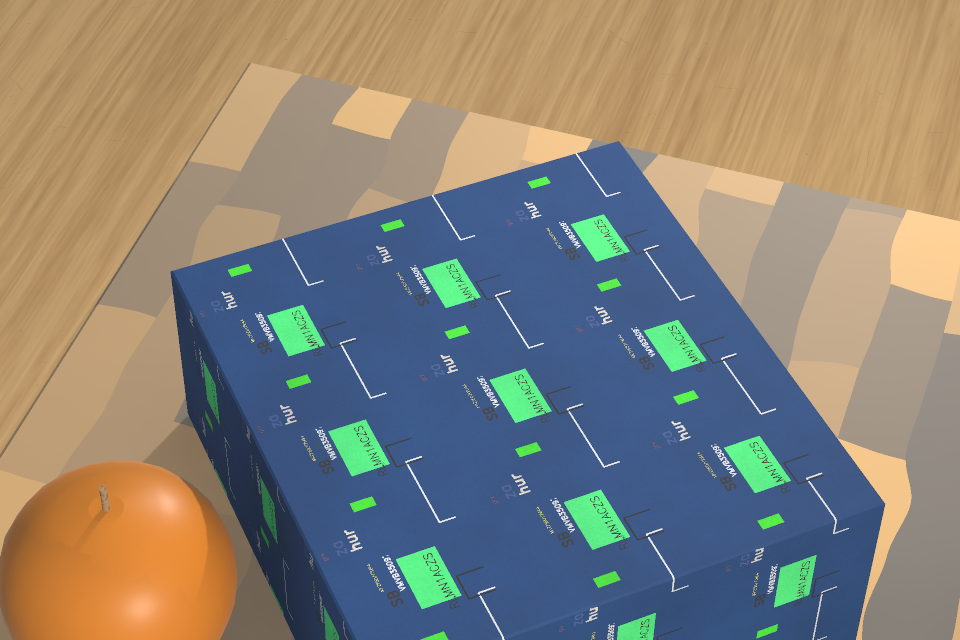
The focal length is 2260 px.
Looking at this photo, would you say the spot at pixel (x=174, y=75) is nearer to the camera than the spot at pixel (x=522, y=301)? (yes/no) No.
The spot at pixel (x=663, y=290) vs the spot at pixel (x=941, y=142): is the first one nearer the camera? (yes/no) Yes.
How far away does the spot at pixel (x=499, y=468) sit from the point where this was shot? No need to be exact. 74 cm.
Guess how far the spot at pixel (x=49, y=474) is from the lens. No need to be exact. 84 cm.
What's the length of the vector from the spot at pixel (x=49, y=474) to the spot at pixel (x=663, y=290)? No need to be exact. 24 cm.
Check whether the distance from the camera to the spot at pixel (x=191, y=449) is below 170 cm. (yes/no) Yes.
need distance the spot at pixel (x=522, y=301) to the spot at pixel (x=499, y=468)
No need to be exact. 8 cm.
